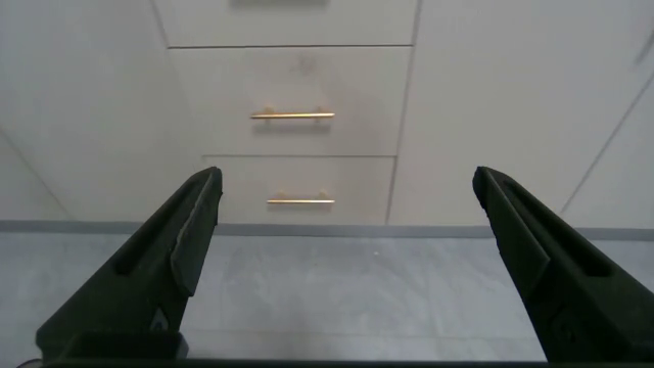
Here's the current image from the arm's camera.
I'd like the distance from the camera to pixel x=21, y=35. approximately 56.3cm
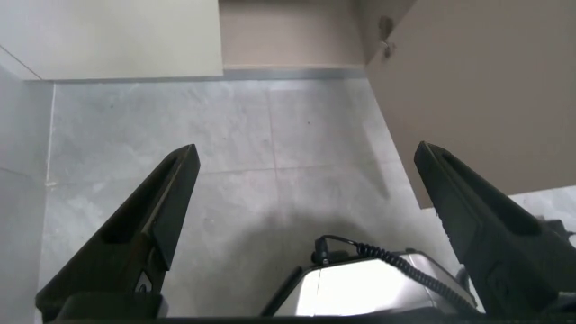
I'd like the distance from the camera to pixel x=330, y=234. approximately 78.0cm
